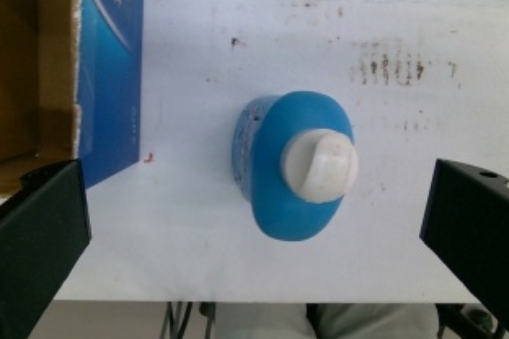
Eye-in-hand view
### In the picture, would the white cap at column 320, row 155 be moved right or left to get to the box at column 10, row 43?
left

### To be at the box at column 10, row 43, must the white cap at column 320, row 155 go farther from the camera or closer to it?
farther

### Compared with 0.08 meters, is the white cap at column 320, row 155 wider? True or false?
False.

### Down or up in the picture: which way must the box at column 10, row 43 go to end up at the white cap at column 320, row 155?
down

